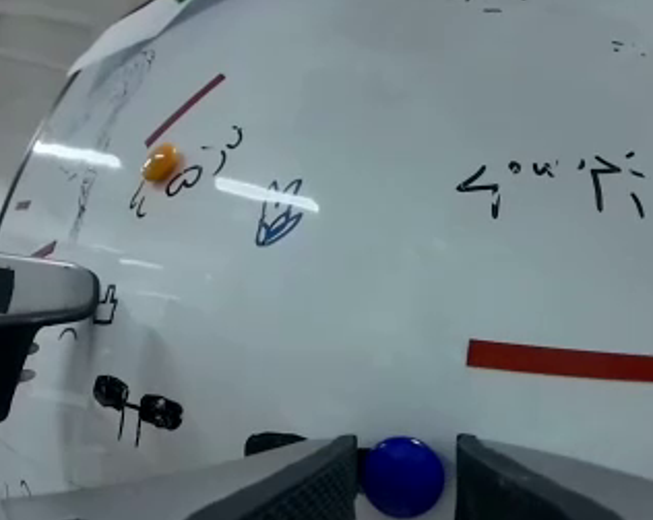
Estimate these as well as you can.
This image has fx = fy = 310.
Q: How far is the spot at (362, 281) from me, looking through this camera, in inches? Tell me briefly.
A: The distance from the camera to the spot at (362, 281) is 5 inches.
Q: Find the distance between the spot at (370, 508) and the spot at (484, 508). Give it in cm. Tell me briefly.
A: The spot at (370, 508) and the spot at (484, 508) sit about 5 centimeters from each other.
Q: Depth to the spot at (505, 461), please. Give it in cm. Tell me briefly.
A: The depth of the spot at (505, 461) is 7 centimeters.
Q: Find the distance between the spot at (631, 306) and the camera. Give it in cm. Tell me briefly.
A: The estimated depth of the spot at (631, 306) from the camera is 8 centimeters.
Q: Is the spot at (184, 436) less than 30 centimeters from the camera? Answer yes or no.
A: yes
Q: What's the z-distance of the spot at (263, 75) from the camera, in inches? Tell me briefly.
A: The spot at (263, 75) is at a depth of 8 inches.
